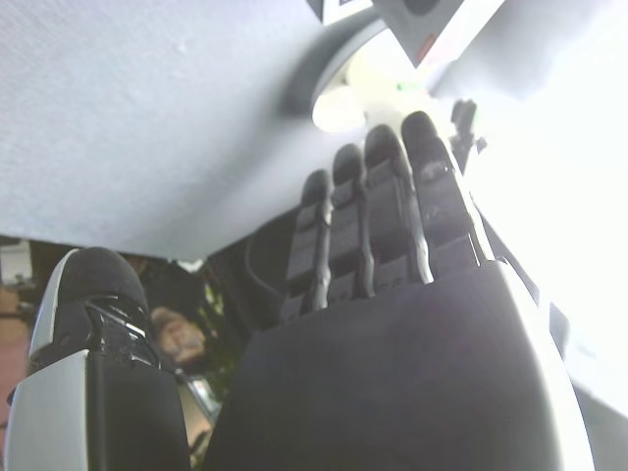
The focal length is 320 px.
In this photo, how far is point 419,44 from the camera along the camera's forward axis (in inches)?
8.86

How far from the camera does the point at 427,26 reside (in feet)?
0.70
